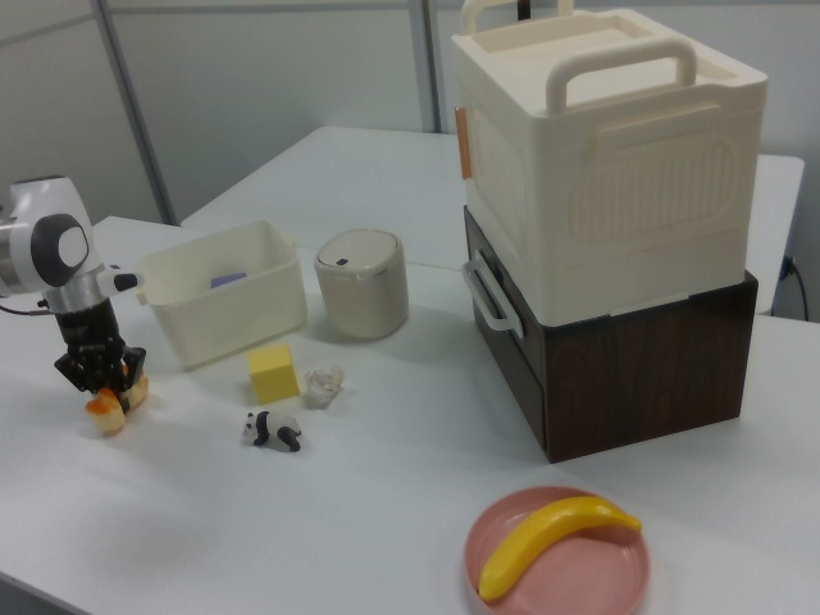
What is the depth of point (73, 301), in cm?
105.3
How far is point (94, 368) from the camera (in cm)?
112.7
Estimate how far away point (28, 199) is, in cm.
98.1
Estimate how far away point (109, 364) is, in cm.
112.1
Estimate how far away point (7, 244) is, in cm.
93.1
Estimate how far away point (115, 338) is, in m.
1.113
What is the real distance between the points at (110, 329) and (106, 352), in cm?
3.6
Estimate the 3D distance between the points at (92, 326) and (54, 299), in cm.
6.2
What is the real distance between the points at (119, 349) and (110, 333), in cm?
2.6
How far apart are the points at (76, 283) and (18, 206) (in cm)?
12.6
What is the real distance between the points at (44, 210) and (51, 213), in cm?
1.0
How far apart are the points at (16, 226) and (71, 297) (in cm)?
14.0
